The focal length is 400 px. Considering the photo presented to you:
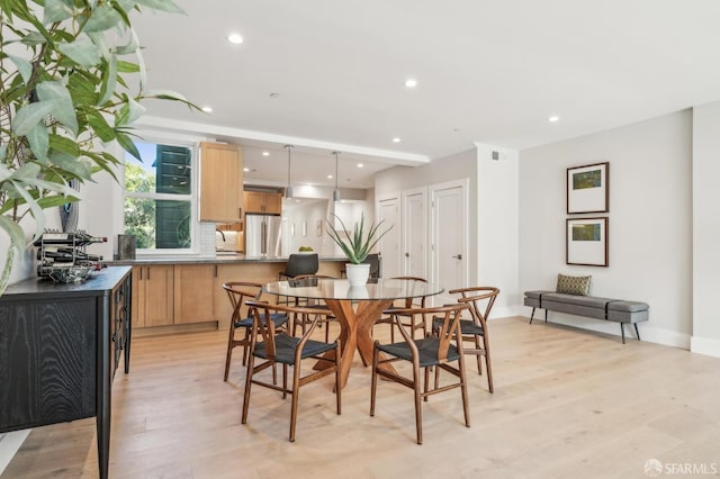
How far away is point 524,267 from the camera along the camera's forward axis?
6.04m

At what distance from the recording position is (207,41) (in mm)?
2854

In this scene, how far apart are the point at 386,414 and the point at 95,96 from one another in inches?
95.2

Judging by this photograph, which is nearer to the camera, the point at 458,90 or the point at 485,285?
the point at 458,90

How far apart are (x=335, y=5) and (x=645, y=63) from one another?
252 cm

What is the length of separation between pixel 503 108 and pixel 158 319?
4460 millimetres

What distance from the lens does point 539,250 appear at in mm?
5812

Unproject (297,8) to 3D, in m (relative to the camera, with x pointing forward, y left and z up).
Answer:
(2.47, 0.38, 1.42)

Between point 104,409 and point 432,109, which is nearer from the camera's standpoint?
point 104,409

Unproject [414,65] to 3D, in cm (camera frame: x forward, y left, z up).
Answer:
(323, -44, 140)

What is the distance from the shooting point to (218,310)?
4.90 metres

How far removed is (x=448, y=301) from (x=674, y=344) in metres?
2.79

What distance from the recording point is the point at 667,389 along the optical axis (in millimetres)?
3039

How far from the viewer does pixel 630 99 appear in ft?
13.0

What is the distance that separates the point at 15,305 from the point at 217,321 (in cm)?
349

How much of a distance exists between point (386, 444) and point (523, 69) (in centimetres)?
299

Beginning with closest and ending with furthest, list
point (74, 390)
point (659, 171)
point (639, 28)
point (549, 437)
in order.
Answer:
point (74, 390), point (549, 437), point (639, 28), point (659, 171)

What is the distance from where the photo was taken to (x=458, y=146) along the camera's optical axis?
5816mm

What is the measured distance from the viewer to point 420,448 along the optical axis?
2.14 m

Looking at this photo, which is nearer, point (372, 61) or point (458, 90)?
point (372, 61)

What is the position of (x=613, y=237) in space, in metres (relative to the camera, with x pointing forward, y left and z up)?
(4.89, -3.09, 0.02)

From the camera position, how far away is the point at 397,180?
7.54 m

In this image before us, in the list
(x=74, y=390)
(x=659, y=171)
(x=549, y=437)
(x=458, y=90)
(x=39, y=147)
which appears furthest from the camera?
(x=659, y=171)
